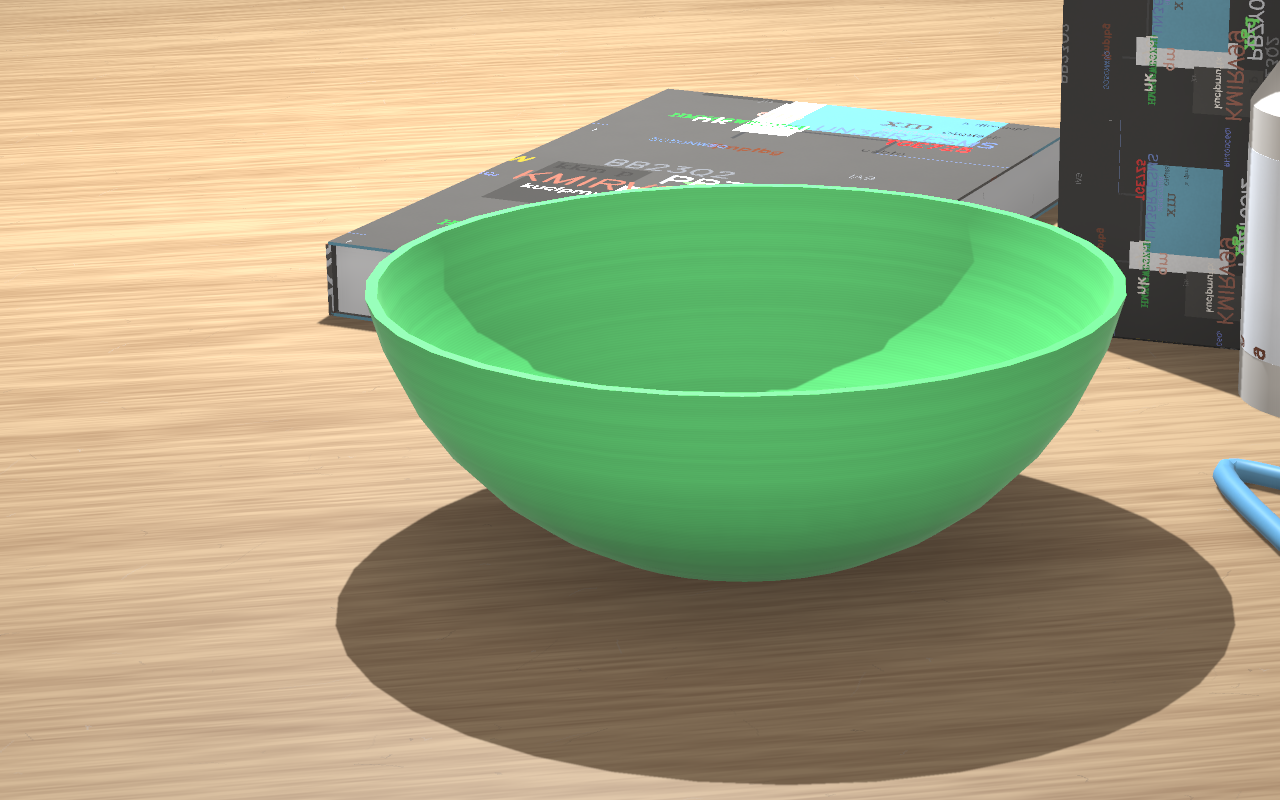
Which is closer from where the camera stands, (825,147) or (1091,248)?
(1091,248)

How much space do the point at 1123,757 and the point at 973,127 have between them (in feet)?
1.586

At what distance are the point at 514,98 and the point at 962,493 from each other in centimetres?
57.1

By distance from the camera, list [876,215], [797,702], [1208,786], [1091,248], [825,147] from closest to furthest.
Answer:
1. [1208,786]
2. [797,702]
3. [1091,248]
4. [876,215]
5. [825,147]

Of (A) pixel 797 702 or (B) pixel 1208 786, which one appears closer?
(B) pixel 1208 786

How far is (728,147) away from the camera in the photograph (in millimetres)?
1147

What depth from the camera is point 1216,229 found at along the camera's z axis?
98.8 cm

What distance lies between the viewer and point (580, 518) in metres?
0.794

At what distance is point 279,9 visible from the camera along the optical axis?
1510 mm

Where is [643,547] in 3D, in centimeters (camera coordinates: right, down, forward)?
(0.1, 3.6, 79.7)

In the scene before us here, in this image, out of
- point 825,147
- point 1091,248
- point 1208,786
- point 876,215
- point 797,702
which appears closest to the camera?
point 1208,786

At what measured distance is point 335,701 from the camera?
0.754m

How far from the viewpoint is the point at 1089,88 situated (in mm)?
990

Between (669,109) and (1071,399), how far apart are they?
422mm

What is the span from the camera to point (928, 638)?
0.785 meters

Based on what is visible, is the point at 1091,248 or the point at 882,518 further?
the point at 1091,248

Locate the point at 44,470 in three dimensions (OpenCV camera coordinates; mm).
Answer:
(-164, 19, 909)

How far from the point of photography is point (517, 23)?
4.831 ft

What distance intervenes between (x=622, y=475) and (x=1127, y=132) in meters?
0.282

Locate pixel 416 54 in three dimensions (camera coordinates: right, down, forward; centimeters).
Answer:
(-9.5, -14.8, 141.4)

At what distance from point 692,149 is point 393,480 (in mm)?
284

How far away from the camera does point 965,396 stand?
2.514ft

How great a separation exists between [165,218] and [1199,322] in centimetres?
37.5
